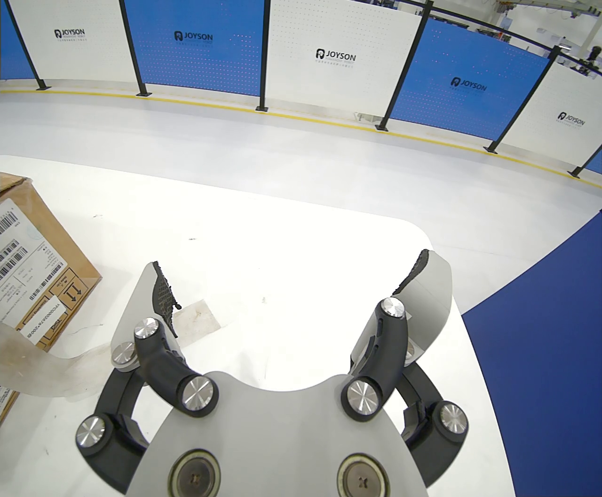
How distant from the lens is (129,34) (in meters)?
2.129

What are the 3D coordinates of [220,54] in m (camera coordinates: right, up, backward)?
(-0.606, 1.918, -2.190)

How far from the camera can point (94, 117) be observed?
2077 millimetres

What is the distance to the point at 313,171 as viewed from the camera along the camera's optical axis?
69.34 inches

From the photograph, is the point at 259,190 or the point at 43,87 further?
the point at 43,87

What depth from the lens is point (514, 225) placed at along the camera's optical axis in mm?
1616

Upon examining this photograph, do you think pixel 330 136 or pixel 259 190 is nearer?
pixel 259 190

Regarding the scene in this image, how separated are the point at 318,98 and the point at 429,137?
138.3 centimetres

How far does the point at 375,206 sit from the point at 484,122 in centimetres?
212.6

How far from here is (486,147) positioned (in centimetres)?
251.9

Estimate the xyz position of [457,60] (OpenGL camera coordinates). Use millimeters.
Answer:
(1740, 1795, -1953)

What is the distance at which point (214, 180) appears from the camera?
62.50 inches

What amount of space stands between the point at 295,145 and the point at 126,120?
1579mm

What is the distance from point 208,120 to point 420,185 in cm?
204.6

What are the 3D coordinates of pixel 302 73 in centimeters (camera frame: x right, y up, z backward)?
(21.1, 174.7, -222.5)

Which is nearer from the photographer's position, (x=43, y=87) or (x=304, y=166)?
(x=304, y=166)

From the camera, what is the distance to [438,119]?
2.349 meters

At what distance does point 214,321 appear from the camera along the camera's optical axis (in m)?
0.306

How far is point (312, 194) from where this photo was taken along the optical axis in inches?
62.12

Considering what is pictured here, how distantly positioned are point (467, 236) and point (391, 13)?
80.84 inches

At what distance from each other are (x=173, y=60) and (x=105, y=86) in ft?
3.126
